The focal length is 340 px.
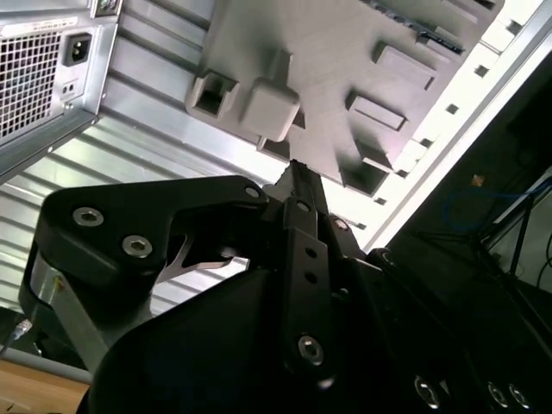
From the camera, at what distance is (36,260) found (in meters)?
0.08

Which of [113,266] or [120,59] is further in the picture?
[120,59]

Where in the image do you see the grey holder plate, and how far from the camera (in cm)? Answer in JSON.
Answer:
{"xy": [328, 52], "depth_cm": 30.3}

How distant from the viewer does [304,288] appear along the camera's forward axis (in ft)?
0.27

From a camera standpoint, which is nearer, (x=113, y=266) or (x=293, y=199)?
(x=113, y=266)

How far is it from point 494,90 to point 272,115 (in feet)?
0.83

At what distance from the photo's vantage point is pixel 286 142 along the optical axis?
0.35 m

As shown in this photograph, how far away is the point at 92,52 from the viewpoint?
0.30 meters

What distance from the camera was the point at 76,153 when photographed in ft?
1.22

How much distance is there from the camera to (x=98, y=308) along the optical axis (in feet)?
0.23

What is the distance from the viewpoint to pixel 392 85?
0.32 meters

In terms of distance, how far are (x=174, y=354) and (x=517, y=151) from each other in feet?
4.70

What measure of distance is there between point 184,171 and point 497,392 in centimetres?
34.6

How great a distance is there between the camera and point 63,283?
0.242 feet

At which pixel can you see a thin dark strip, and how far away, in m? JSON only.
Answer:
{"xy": [433, 36], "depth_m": 0.271}

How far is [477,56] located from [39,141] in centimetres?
38.1

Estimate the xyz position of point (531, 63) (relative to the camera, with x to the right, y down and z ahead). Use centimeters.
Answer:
(23.3, -12.8, 30.6)

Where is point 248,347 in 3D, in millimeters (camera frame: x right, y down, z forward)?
(-5, 29, 68)

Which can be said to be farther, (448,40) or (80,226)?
(448,40)
